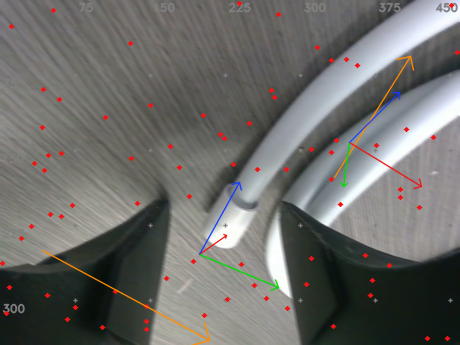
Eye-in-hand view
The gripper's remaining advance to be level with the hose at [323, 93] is 0.012 meters.
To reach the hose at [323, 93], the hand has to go right.
